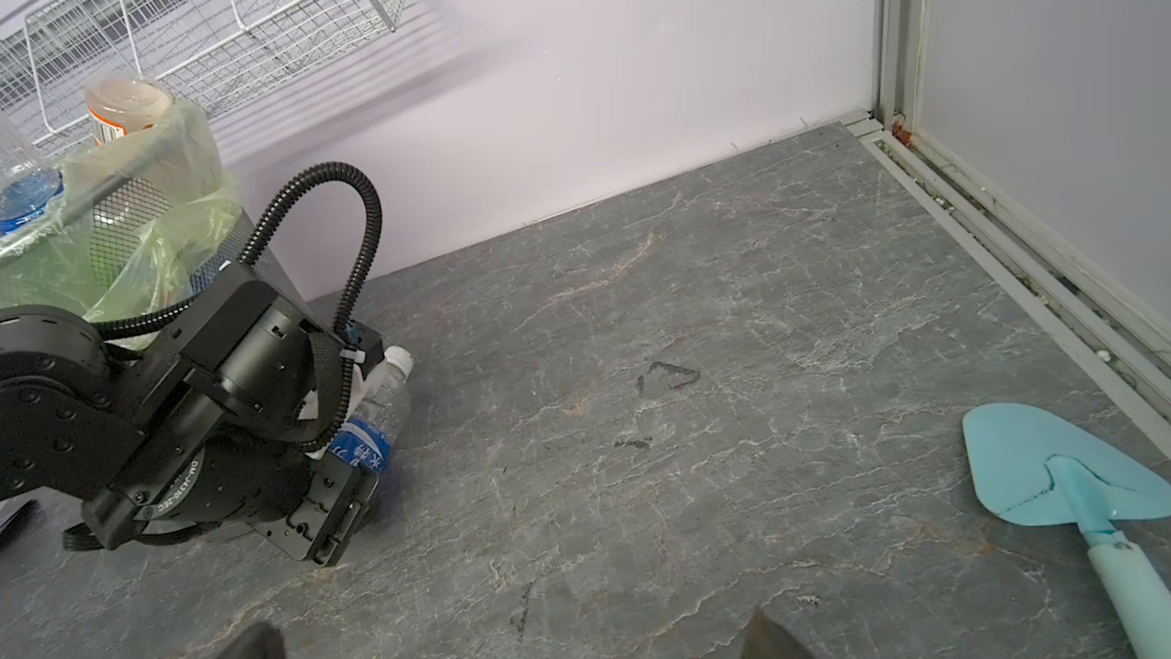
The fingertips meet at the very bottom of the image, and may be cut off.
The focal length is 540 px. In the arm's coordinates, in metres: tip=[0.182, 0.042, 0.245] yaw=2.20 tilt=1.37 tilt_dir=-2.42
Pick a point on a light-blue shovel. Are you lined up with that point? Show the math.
Light-blue shovel: pixel (1067, 480)
Where the gripper would land if lowered straight down: below the image
Error right in the image: about 0.207 m
Error up in the image: about 0.119 m
Image right, in the arm's axes = (cos(yaw), sin(yaw)) = (cos(2.20), sin(2.20)) = (-0.589, 0.808)
Image up, in the arm's axes = (-sin(yaw), cos(yaw)) = (-0.808, -0.589)
Move = error right * image right + error up * image up = 0.207 * (-0.589, 0.808) + 0.119 * (-0.808, -0.589) = (-0.218, 0.097) m
Goal = tip + move = (0.182, 0.042) + (-0.218, 0.097) = (-0.036, 0.139) m
Length of the move = sqrt((-0.218)^2 + 0.097^2) = 0.239 m
Lined up (within 0.02 m)? 0.239 >= 0.02, so no
